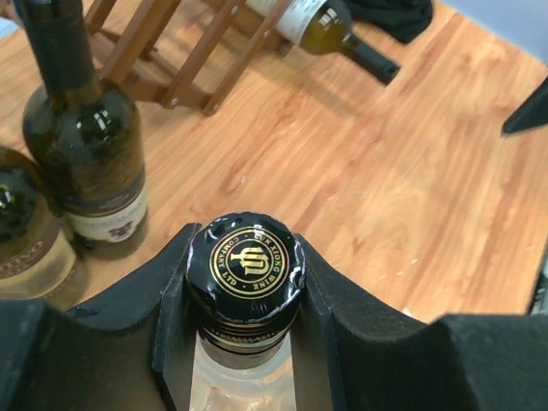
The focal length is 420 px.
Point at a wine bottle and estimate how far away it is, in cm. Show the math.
Pixel: (245, 274)
Endpoints: (196, 313), (297, 312)
Size in the image = √((297 − 196)² + (313 − 312)²) = 101 px
Real size ≈ 2.6 cm
Distance = focal length × real size / size in the image = 420 × 2.6 / 101 = 10.8 cm
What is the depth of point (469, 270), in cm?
48.7
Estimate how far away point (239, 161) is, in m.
0.50
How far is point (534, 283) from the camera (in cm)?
49.6
